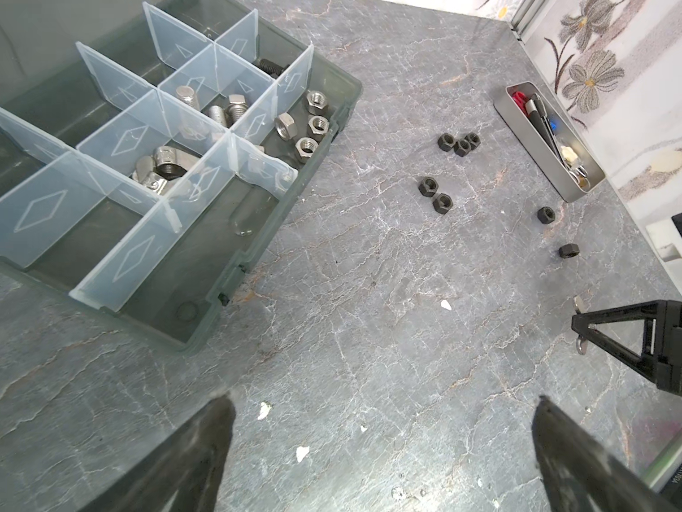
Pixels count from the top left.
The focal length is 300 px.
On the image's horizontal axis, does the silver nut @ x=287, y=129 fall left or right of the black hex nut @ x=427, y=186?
Left.
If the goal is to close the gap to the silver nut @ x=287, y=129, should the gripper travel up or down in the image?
Up.
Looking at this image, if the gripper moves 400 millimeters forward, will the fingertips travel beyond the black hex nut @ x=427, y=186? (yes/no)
Yes.
